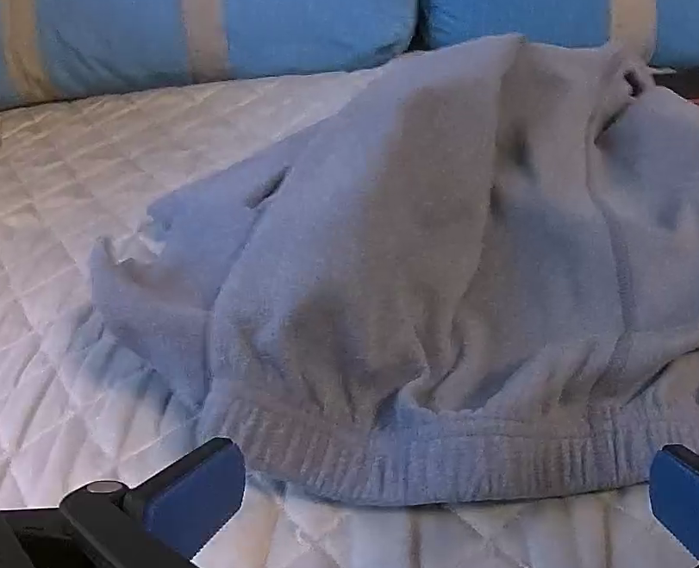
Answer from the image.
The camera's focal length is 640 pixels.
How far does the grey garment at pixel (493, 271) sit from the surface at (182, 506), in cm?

20.8 cm.

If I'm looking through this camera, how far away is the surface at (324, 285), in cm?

24.4 cm.

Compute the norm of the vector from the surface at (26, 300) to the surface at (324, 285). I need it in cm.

22.9 cm.

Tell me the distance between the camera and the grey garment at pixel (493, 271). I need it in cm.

28.7 cm.

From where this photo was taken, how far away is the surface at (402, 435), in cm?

23.6 cm.

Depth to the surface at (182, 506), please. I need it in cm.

10.8 cm.

